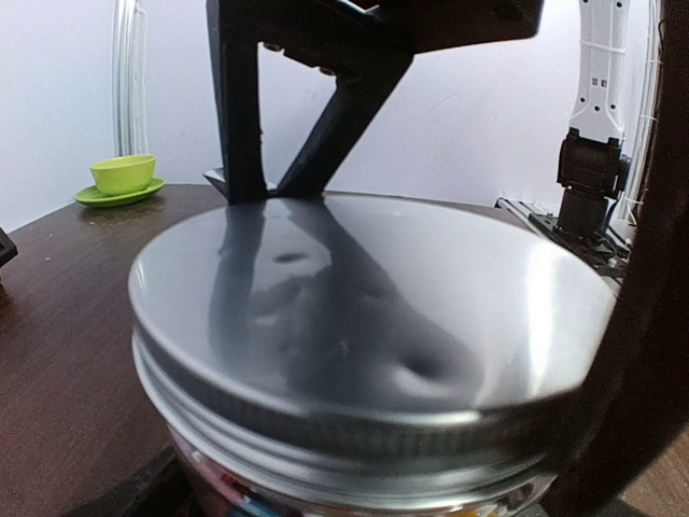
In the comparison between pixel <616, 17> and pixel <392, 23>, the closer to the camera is pixel <392, 23>.
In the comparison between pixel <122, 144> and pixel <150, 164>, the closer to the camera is pixel <150, 164>.
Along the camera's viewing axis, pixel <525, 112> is 21 inches out.
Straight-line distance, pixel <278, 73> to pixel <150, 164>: 10 inches.
